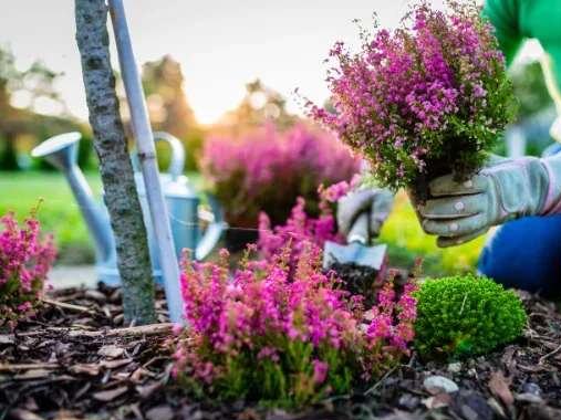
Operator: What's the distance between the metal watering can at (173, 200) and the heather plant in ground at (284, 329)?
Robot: approximately 625mm
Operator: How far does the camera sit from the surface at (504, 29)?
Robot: approximately 1444mm
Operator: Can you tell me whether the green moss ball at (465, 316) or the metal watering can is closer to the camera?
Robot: the green moss ball
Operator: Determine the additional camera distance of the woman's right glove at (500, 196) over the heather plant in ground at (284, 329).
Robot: approximately 201mm
